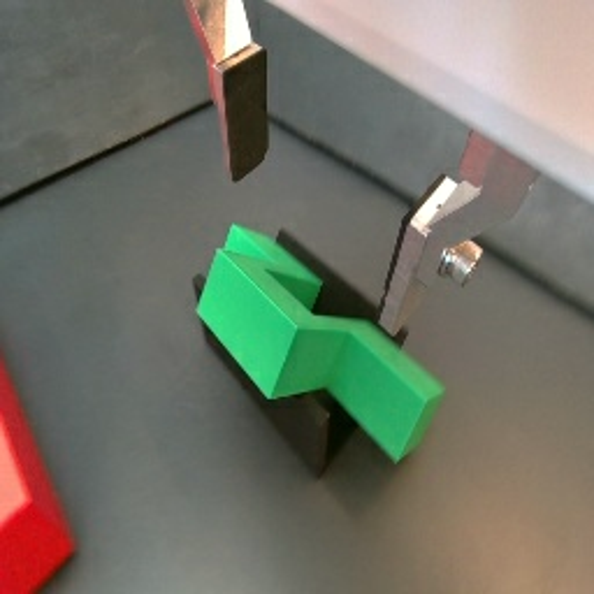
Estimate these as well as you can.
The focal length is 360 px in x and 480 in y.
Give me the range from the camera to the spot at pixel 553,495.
213 mm

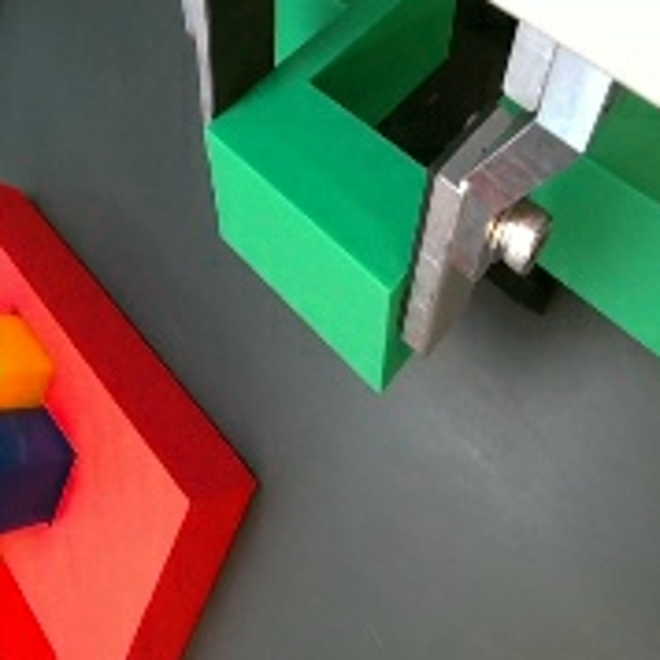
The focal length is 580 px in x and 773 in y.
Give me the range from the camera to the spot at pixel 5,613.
309 mm

